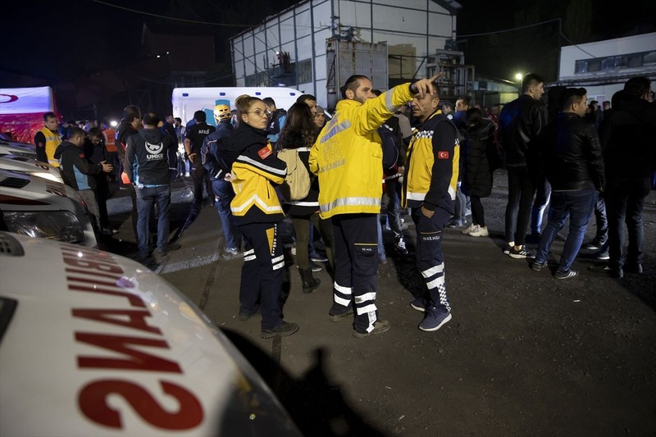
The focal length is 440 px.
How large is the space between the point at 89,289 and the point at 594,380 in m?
3.17

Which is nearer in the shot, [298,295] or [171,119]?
[298,295]

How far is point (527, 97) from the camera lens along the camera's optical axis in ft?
17.5

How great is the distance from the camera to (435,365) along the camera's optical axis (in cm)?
324

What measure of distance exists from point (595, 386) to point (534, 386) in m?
0.40

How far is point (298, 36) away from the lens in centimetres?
2719

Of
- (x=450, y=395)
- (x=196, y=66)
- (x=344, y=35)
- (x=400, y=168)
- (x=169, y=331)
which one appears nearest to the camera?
(x=169, y=331)

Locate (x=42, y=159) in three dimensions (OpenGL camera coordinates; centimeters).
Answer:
(-531, 110, -817)

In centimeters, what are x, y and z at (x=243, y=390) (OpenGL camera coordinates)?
(-23, -47, -120)

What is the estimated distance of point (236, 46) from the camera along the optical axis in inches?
1387

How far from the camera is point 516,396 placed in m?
2.84

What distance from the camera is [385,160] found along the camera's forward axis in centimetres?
364

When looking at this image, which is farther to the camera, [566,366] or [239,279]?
[239,279]

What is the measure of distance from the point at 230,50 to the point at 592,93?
27281mm

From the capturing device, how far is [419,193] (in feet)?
12.2

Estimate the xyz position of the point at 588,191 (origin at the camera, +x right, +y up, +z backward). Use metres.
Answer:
(2.64, 0.27, -4.46)

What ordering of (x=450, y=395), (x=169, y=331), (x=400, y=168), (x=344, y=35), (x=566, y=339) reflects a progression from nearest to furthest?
(x=169, y=331) < (x=450, y=395) < (x=566, y=339) < (x=400, y=168) < (x=344, y=35)

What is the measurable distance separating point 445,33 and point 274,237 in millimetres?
29643

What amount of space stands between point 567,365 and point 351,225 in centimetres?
187

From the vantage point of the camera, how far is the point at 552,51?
38812 millimetres

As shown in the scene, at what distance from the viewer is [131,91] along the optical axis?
36.7 m

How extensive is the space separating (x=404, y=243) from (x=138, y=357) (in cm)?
516

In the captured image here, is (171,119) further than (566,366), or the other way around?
(171,119)
